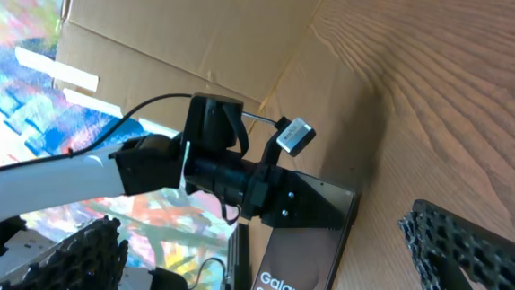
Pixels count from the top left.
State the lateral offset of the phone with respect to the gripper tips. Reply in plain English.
2.4 in to the right to line up with the phone.

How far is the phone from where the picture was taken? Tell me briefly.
Somewhere near 13.3 in.

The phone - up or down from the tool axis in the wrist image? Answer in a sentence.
The gripper should go down.

